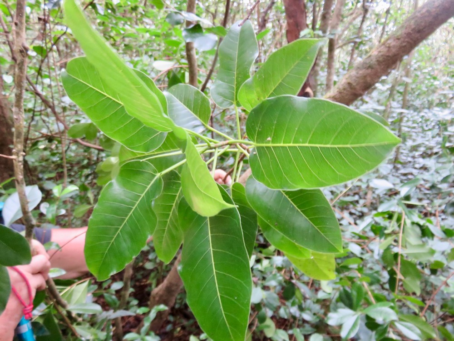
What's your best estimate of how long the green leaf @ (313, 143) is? 201 mm.
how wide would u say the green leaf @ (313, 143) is 121 mm.
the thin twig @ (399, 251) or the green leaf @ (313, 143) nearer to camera The green leaf.
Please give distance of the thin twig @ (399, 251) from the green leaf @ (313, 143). 560 mm.
